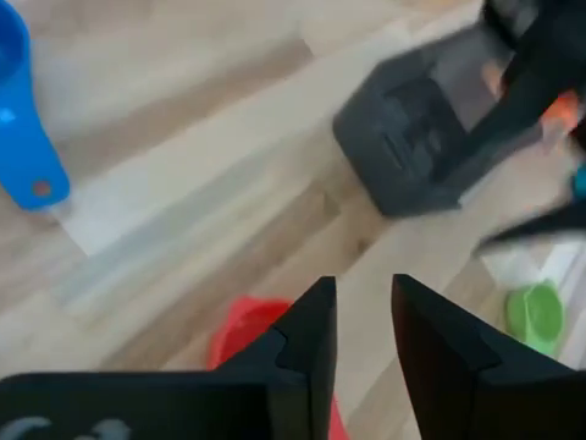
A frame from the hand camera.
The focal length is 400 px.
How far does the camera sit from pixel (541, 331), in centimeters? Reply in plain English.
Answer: The distance from the camera to pixel (541, 331) is 40.0 cm.
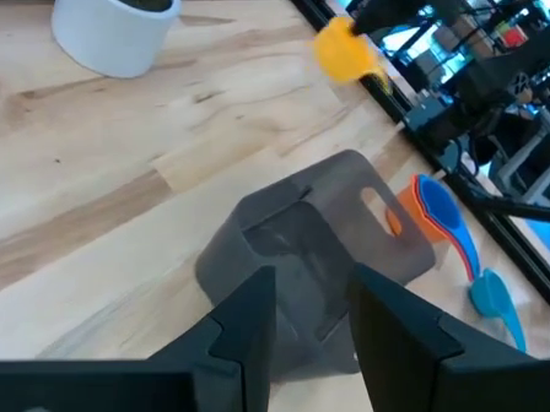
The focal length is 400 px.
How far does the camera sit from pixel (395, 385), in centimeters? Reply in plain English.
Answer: The distance from the camera to pixel (395, 385) is 7.3 cm.
